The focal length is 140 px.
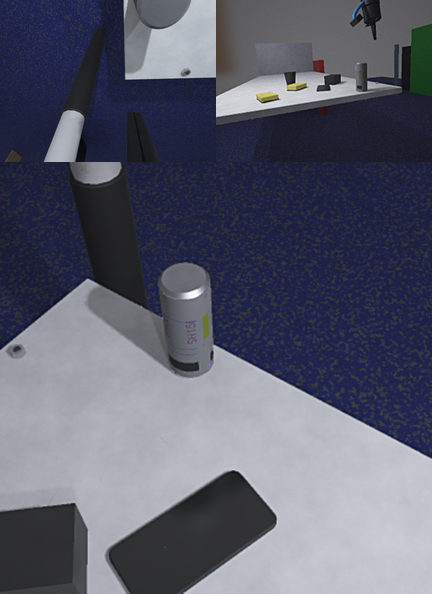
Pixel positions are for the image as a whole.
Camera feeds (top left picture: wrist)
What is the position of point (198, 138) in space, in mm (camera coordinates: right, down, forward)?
(1181, 750, 1834)

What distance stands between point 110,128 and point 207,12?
5.749ft

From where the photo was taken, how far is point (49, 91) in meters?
1.482

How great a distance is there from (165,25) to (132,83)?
1.182 m

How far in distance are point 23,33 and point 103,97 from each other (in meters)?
0.895

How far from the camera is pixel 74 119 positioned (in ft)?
1.394

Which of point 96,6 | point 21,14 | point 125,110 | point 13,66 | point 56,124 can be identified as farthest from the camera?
point 56,124

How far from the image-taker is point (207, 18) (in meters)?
0.265

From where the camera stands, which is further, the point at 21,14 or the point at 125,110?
the point at 125,110

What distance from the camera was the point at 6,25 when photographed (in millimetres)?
1050

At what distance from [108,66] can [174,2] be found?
1.081m

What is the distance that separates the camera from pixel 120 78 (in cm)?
129.5

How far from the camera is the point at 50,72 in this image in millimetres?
1312

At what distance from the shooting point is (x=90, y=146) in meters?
2.224

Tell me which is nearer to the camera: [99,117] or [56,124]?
[99,117]

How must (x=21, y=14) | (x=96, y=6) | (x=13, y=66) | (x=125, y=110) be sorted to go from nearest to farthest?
(x=96, y=6)
(x=21, y=14)
(x=13, y=66)
(x=125, y=110)

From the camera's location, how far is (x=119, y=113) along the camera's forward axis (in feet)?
5.334

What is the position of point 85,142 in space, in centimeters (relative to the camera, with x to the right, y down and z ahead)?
(-34.1, 94.4, 214.7)

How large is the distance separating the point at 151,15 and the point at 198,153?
2.588 m

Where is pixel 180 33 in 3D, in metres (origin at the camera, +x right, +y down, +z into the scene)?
(0.149, -0.097, 0.287)

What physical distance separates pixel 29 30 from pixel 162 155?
7.970 feet

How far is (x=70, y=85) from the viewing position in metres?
1.400
